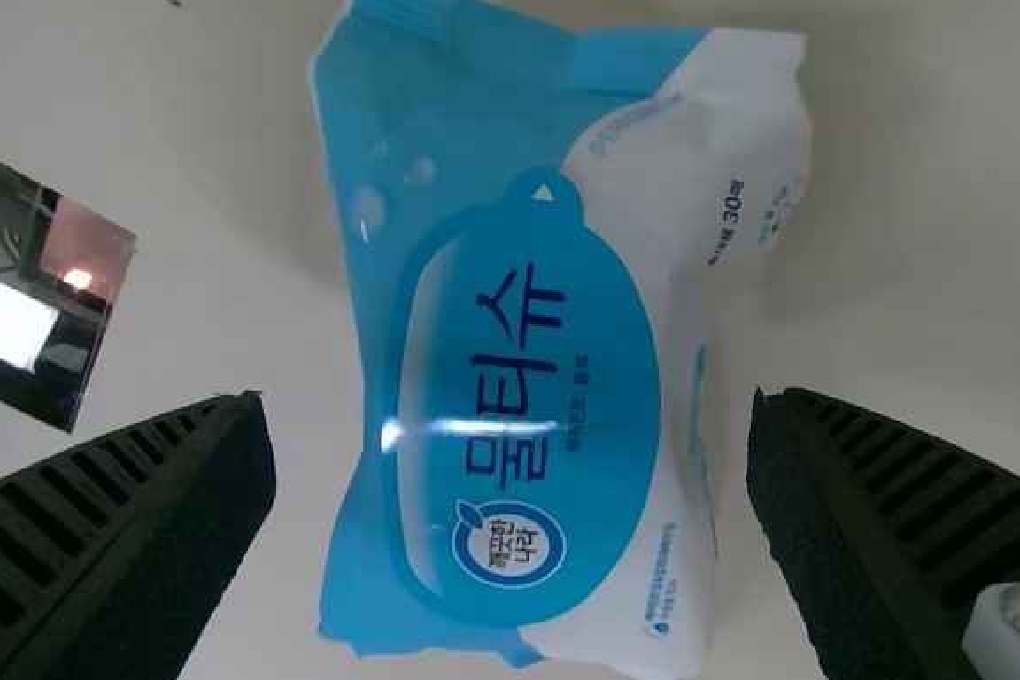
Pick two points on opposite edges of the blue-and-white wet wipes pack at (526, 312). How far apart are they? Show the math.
True size ≈ 11.7 cm
Opposite edges: (470, 649), (573, 34)
Size in the image = √((573 - 470)² + (649 - 34)²) = 624 px
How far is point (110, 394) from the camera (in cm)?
18.1
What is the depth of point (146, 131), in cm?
16.4
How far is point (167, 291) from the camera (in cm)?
17.3
